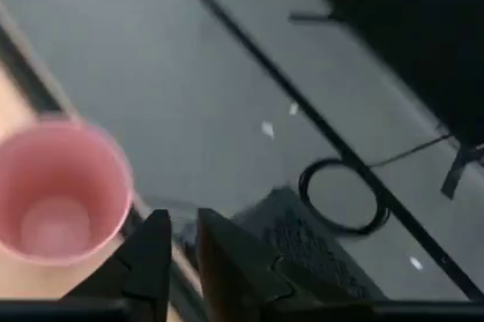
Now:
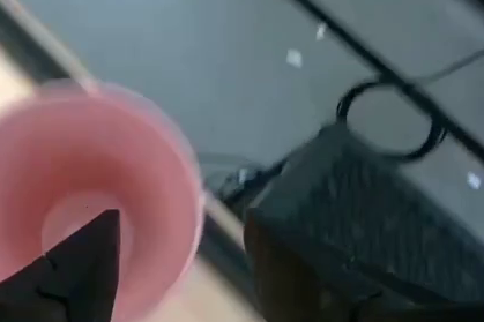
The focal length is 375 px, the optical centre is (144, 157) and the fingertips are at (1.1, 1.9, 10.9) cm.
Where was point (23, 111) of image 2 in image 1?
[27, 129]
